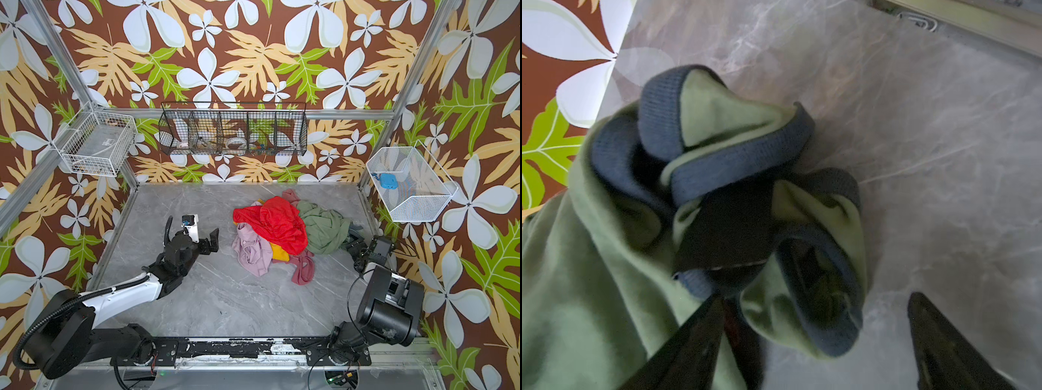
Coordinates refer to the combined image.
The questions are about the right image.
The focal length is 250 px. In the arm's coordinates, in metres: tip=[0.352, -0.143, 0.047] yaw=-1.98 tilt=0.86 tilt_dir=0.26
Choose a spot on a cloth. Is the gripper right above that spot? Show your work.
Cloth: at (552, 271)
Going straight down, the gripper lands at: (855, 284)
Error right in the image ≈ -0.106 m
Error up in the image ≈ 0.008 m
Image right, in the arm's axes = (cos(yaw), sin(yaw)) = (cos(-1.98), sin(-1.98)) = (-0.398, -0.917)
Image up, in the arm's axes = (-sin(yaw), cos(yaw)) = (0.917, -0.398)
Move = error right · image right + error up · image up = -0.106 · (-0.398, -0.917) + 0.008 · (0.917, -0.398) = (0.050, 0.094) m
New position = tip + move = (0.352, -0.143) + (0.050, 0.094) = (0.402, -0.049) m
Length of the move = √(0.050² + 0.094²) = 0.106 m
Lined up (within 0.02 m)? 0.106 ≥ 0.02, so no
